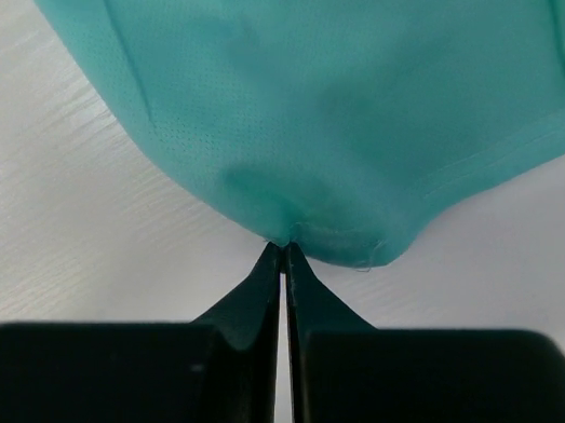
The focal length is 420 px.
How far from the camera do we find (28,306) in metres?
0.180

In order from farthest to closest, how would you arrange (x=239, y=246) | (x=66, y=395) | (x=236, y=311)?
1. (x=239, y=246)
2. (x=236, y=311)
3. (x=66, y=395)

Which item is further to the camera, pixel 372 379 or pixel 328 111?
pixel 328 111

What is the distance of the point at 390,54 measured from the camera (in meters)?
0.136

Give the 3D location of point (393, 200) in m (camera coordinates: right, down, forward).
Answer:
(0.041, -0.004, 0.155)

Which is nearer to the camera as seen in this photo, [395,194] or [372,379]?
[372,379]

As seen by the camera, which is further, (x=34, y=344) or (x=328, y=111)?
(x=328, y=111)

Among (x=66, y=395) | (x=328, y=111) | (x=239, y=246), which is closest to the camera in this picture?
(x=66, y=395)

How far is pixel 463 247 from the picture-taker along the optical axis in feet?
0.543

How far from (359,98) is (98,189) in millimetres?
100

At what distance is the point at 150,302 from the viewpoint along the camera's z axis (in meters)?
0.178

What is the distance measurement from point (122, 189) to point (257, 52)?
7.0 centimetres

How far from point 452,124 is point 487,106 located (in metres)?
0.013

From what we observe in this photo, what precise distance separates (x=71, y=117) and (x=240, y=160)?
0.199ft

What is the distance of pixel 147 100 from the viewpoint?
5.62 inches

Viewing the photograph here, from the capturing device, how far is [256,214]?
0.508ft

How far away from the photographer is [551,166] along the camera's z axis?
0.497 feet

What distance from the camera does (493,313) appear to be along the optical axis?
17.8 centimetres

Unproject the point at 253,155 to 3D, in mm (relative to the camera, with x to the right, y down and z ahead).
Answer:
(-10, -19, 146)

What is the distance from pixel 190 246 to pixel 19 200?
2.60 inches

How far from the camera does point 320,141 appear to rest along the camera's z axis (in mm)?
147

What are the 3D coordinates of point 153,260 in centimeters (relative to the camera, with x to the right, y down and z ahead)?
(-5.1, 1.9, 16.9)
